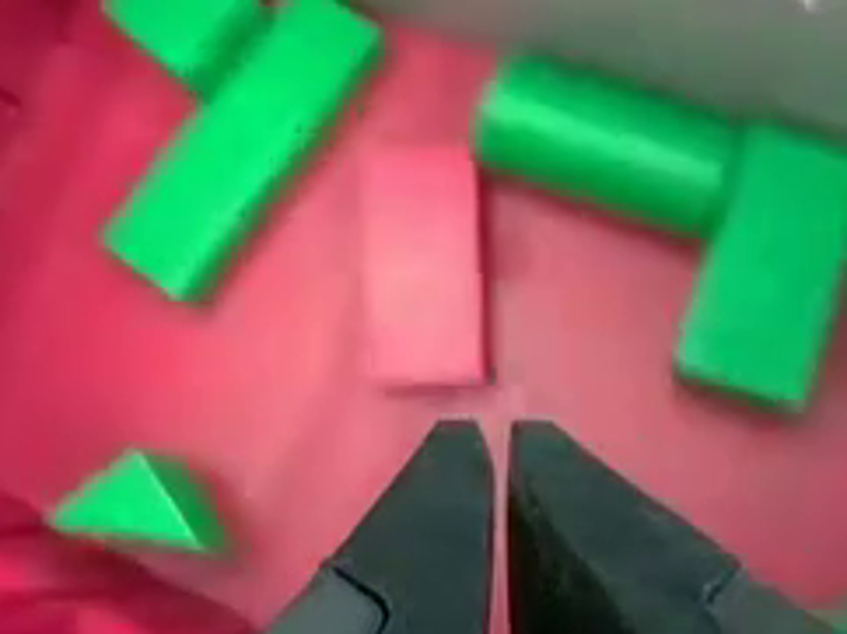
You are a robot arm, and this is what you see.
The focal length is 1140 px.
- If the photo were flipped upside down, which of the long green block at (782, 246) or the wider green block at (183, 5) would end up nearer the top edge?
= the long green block
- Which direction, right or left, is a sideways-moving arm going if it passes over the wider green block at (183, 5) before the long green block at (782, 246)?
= right
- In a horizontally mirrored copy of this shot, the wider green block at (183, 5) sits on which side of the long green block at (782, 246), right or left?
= right
